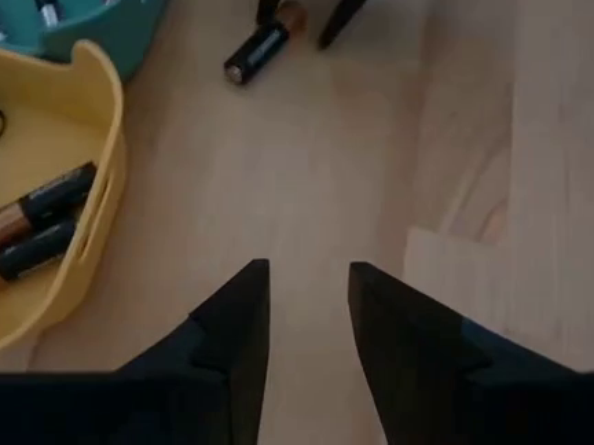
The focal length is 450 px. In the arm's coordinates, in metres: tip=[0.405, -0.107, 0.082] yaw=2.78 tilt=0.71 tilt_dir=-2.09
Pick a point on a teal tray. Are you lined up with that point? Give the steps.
Teal tray: pixel (118, 25)
Going straight down, the gripper lands at: (267, 313)
Error right in the image ≈ -0.061 m
Error up in the image ≈ 0.098 m
Image right, in the arm's axes = (cos(yaw), sin(yaw)) = (cos(2.78), sin(2.78)) = (-0.935, 0.354)
Image up, in the arm's axes = (-sin(yaw), cos(yaw)) = (-0.354, -0.935)
Move = error right * image right + error up * image up = -0.061 * (-0.935, 0.354) + 0.098 * (-0.354, -0.935) = (0.022, -0.113) m
Target = tip + move = (0.405, -0.107) + (0.022, -0.113) = (0.427, -0.220) m
Distance to move = sqrt(0.022^2 + (-0.113)^2) = 0.115 m
Lined up (within 0.02 m)? 0.115 >= 0.02, so no
